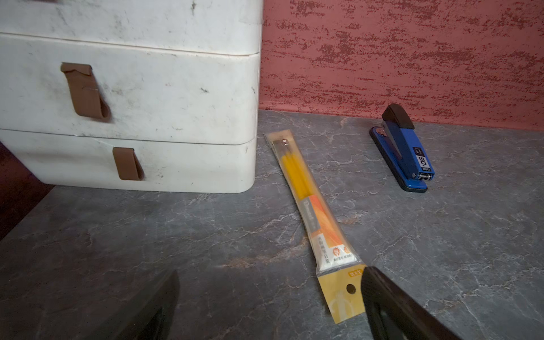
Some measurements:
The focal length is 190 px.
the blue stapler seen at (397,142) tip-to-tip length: 143 mm.
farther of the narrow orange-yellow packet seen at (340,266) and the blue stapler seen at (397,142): The blue stapler.
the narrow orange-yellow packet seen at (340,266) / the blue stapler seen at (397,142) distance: 223 mm.
